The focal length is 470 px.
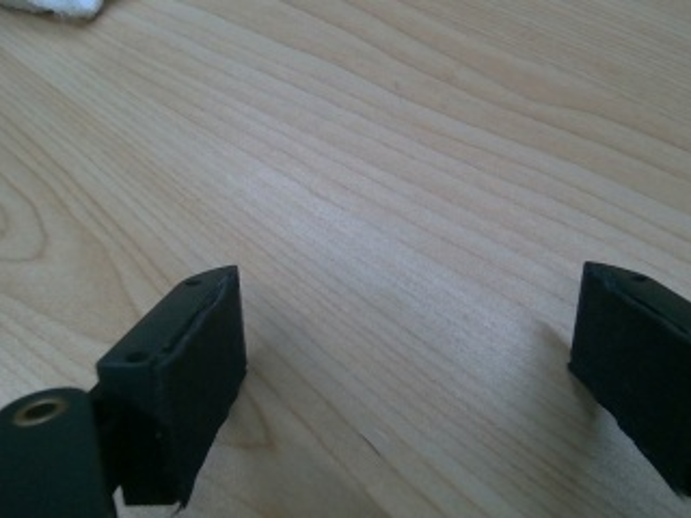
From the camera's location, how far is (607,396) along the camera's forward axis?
7.6cm

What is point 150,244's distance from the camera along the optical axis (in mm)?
122

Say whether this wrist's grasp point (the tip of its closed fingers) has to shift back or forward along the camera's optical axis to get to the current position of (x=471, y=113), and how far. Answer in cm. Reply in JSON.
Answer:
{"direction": "forward", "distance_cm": 2.8}

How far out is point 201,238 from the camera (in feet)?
0.401

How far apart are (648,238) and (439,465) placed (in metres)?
0.079

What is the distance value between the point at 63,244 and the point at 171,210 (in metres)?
0.028

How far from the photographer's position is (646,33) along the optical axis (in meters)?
0.155

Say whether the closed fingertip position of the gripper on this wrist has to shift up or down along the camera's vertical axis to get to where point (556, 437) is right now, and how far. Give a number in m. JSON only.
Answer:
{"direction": "down", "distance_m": 0.030}

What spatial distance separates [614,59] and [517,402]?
12.2cm

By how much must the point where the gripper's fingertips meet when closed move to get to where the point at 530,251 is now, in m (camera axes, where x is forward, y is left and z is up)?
(0.004, -0.031, 0.008)

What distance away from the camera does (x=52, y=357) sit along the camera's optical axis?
0.355 feet

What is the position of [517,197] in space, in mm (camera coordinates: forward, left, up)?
(124, -46, 17)

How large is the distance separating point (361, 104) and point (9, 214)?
10.2 cm

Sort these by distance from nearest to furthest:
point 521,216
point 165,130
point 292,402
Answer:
point 292,402
point 521,216
point 165,130

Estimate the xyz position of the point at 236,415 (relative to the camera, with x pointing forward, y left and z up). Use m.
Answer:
(0.100, 0.023, -0.033)

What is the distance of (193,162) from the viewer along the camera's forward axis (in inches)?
5.31

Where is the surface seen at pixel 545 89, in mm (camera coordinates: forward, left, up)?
(144, -63, 53)

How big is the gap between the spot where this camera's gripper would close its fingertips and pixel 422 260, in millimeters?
9

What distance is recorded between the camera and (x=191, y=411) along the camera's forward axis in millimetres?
67

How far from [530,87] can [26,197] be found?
0.150 metres

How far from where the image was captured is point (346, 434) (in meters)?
0.096

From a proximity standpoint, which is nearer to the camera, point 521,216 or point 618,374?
point 618,374

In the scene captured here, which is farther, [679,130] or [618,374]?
[679,130]

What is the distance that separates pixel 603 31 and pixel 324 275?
0.132 m

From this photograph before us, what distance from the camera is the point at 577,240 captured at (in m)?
0.116

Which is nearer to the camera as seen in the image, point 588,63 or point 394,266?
point 394,266

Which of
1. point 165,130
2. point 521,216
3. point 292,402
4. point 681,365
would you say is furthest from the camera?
point 165,130
